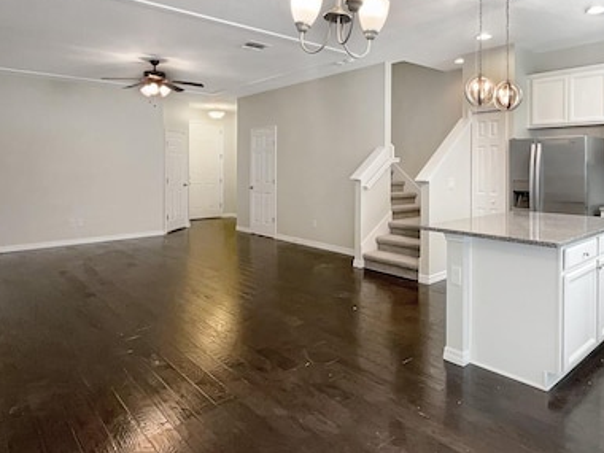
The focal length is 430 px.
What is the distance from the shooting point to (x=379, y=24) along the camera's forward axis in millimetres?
2160

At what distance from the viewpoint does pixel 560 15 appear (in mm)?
3653

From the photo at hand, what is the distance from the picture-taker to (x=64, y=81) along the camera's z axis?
301 inches

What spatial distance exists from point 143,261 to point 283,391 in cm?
437

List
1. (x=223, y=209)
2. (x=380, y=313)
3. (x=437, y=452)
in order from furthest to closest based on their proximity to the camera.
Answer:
(x=223, y=209) > (x=380, y=313) > (x=437, y=452)

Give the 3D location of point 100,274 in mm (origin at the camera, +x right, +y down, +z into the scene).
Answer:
(-2439, 543, 5934)

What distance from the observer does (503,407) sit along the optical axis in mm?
2437

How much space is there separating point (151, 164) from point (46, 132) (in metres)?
1.71

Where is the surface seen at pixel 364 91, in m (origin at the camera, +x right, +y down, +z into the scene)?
(0.96, -2.05, 6.26)

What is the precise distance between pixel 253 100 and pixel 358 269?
15.0 feet

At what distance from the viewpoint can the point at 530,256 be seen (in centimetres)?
253

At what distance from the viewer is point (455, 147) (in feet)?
16.8

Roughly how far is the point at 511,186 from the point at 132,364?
4131mm

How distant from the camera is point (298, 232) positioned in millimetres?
7823

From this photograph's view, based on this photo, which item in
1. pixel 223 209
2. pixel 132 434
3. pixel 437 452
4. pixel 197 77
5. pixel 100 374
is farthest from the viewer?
pixel 223 209

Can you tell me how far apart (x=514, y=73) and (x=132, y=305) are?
15.9ft

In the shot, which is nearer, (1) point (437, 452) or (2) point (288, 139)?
(1) point (437, 452)

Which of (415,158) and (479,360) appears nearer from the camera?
(479,360)

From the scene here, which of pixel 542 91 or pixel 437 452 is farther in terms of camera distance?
pixel 542 91

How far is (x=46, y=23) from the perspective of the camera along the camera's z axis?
4649mm

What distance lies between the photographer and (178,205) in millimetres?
9685

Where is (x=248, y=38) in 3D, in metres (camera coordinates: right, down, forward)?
(-0.60, -2.19, 4.93)

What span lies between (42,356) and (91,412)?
1.05 metres
